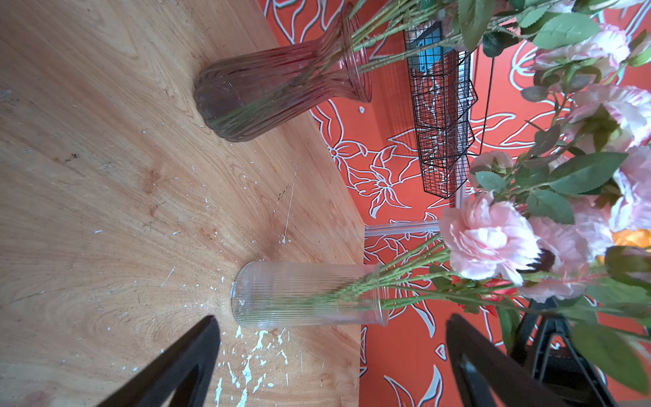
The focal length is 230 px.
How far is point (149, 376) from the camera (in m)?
0.065
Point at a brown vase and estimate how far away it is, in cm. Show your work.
Location: (256, 89)
Endpoints: (196, 103), (365, 50)
Size in the image = sqrt((365 - 196)**2 + (103 - 50)**2) = 177 px
Physical size ~ 22.6 cm
Depth = focal length * physical size / size in the image = 230 * 22.6 / 177 = 29.4 cm
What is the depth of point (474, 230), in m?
0.182
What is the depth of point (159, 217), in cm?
24.1
